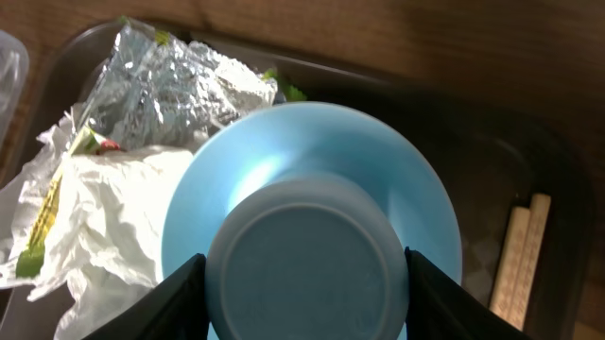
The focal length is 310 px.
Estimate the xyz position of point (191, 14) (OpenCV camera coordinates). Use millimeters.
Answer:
(-68, -96, 190)

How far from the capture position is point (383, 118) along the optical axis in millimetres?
169

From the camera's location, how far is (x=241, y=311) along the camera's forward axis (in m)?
0.080

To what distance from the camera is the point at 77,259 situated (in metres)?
0.135

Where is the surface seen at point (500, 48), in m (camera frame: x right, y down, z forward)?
(0.112, -0.067, 0.169)

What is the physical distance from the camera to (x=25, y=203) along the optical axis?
13.6 cm

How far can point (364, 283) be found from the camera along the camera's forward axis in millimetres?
79

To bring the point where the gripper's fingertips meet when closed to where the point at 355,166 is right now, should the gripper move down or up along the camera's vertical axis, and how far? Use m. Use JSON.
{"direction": "up", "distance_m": 0.036}

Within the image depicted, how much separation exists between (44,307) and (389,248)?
0.675 feet

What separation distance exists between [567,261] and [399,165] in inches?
4.49

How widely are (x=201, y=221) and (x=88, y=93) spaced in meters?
0.121

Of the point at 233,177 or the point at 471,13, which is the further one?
the point at 471,13

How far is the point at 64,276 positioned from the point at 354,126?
0.142m

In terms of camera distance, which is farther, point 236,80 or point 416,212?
point 236,80

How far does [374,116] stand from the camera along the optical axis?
17.0 cm

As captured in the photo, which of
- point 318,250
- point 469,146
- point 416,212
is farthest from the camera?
point 469,146

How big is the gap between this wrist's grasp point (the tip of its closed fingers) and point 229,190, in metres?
0.059

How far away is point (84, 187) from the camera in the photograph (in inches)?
5.19

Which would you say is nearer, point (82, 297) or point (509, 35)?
point (82, 297)

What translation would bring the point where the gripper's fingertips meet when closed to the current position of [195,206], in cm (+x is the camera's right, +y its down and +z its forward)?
(-4.5, -1.9, 3.7)

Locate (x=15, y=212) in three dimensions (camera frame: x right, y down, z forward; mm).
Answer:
(-127, 20, 136)

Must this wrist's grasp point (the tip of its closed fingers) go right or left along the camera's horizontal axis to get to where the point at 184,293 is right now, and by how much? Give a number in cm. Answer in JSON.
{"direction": "left", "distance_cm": 2.7}

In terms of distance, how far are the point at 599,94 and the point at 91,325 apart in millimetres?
278

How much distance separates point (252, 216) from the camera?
0.084 m

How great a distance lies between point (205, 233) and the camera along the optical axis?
0.444 ft

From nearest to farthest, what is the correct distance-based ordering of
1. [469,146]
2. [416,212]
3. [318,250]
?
1. [318,250]
2. [416,212]
3. [469,146]

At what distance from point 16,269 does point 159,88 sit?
0.338ft
